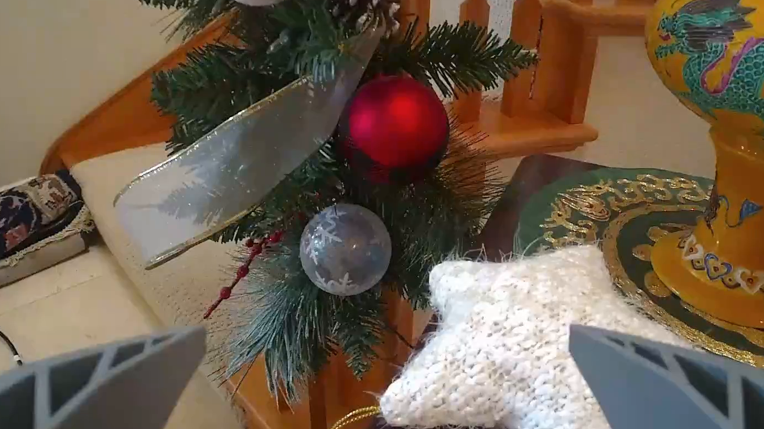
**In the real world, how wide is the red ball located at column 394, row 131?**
Approximately 3.0 inches.

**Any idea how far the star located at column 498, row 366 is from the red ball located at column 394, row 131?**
Approximately 8.0 inches.

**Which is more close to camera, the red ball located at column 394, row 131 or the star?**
The star.

